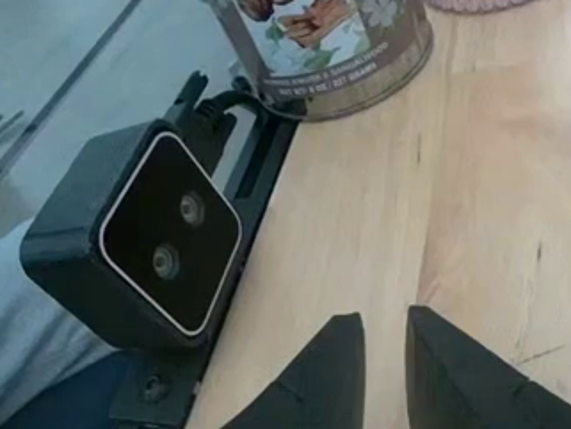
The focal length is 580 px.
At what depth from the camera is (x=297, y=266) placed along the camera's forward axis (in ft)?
0.585

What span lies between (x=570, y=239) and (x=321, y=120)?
10.7 cm

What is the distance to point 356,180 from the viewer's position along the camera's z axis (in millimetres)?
193

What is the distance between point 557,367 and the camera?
12.6 centimetres

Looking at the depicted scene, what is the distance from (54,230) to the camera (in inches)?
5.44

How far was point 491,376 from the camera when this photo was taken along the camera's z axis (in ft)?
0.241

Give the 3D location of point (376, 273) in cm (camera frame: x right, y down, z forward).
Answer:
(2.6, 1.7, 16.4)

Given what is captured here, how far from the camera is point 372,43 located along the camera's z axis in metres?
0.203

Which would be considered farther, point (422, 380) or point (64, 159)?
point (64, 159)

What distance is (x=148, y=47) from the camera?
2.267 m

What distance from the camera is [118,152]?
150mm

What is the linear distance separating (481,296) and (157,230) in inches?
3.33

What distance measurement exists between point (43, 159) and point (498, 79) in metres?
1.995

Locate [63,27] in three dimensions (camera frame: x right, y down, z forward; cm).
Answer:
(-102.5, -86.5, 278.3)

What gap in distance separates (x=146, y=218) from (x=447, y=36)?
0.148 metres

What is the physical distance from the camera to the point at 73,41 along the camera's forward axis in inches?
102.49

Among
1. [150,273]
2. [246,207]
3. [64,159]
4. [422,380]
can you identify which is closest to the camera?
[422,380]

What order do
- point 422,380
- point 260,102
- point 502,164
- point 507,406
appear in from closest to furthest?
1. point 507,406
2. point 422,380
3. point 502,164
4. point 260,102

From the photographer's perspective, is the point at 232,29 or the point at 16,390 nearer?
the point at 232,29

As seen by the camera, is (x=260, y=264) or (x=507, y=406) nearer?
(x=507, y=406)

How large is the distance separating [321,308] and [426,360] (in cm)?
7.9

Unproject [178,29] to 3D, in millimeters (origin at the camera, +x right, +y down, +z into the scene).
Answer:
(-404, -708, 2272)

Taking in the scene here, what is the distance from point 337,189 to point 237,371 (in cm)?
6.9
